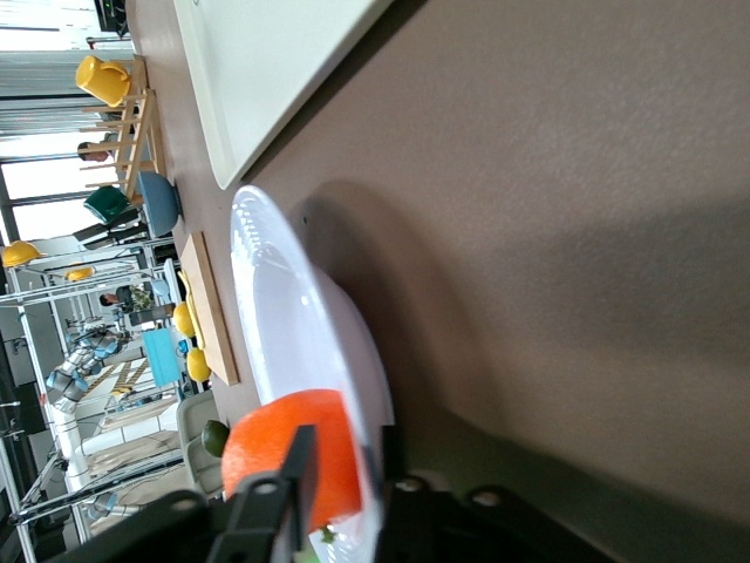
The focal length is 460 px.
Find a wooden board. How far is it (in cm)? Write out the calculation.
Pixel: (193, 258)
Edge pixels: (188, 238), (225, 383)
Span in the image = √((225 − 188)² + (383 − 238)²) = 150 px
Real span ≈ 23.8 cm
Distance from the camera = focal length × real span / span in the image = 460 × 23.8 / 150 = 73.0 cm
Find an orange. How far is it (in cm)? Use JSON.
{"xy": [259, 442], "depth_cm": 17.9}
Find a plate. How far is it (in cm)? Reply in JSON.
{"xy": [308, 340], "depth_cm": 28.2}
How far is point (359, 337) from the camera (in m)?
0.179
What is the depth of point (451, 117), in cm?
13.5
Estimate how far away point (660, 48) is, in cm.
8.1
